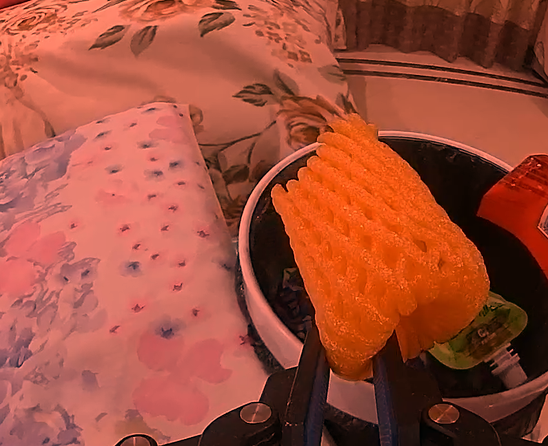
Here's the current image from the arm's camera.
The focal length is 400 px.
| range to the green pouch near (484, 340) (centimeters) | 21.2 |
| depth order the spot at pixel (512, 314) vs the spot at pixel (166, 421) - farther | spot at pixel (512, 314) |
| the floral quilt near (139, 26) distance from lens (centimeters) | 60.6 |
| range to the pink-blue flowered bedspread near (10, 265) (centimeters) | 24.1 |
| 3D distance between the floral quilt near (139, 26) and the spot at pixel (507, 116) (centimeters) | 133.5 |
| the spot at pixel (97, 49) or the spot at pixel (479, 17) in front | spot at pixel (97, 49) |
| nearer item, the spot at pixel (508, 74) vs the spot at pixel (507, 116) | spot at pixel (507, 116) |
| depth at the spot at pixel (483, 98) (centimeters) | 140.9 |
